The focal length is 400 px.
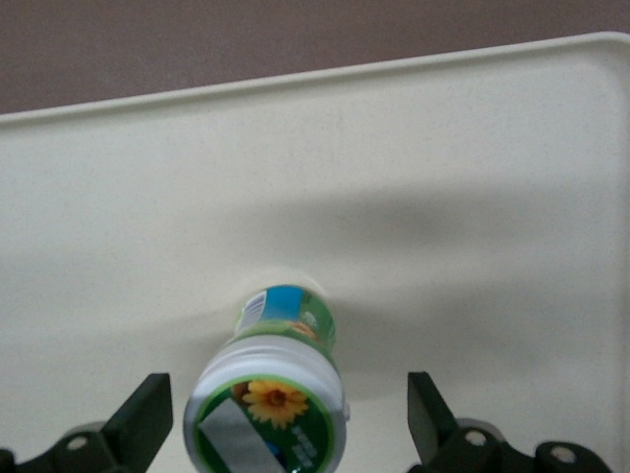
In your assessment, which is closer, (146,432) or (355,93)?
(146,432)

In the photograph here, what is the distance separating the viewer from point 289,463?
129 mm

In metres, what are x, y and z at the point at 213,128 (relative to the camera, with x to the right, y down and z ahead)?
(-0.049, -0.052, 0.195)

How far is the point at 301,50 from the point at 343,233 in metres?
0.09

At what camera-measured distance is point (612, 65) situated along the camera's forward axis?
0.18 meters

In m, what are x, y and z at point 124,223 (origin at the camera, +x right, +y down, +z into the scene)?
(-0.097, -0.006, 0.204)

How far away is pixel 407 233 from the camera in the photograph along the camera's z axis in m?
0.20

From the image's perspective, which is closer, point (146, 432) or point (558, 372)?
point (146, 432)

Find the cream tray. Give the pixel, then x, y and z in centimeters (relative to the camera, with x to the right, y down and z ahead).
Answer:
(447, 144), at (6.5, -4.5, 19.5)

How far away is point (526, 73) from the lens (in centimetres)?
18.8

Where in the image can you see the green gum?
[274,404]

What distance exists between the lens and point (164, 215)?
0.666 feet

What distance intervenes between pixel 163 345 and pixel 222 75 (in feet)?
0.47

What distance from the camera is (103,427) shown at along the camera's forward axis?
10.6 cm

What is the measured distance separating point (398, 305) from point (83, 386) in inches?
7.05

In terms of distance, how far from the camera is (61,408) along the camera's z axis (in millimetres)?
224

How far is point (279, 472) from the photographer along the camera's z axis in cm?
13.0

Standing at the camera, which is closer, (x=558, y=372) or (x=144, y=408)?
(x=144, y=408)
